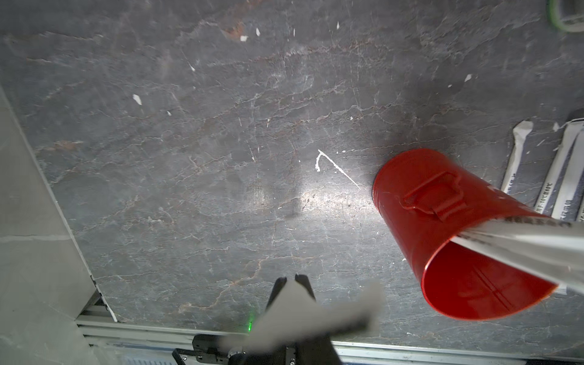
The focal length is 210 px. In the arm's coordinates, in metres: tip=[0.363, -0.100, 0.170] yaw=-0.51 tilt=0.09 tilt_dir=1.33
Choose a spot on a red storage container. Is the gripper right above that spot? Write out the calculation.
Red storage container: pixel (430, 199)
Going straight down, the gripper lands at: (294, 167)
Error right in the image ~ 0.104 m
Error up in the image ~ 0.007 m (measured in the arm's xy plane; from this camera angle, the point appears below the landing spot)
Image right, in the arm's axes = (cos(yaw), sin(yaw)) = (cos(-0.51), sin(-0.51)) = (0.873, -0.488)
Image up, in the arm's axes = (-sin(yaw), cos(yaw)) = (0.488, 0.873)
Move = error right * image right + error up * image up = 0.104 * (0.873, -0.488) + 0.007 * (0.488, 0.873) = (0.094, -0.045) m
Target = tip + move = (0.363, -0.100) + (0.094, -0.045) = (0.457, -0.145) m
Distance to move = sqrt(0.094**2 + (-0.045)**2) = 0.104 m
Lined up (within 0.02 m)? 0.104 >= 0.02, so no
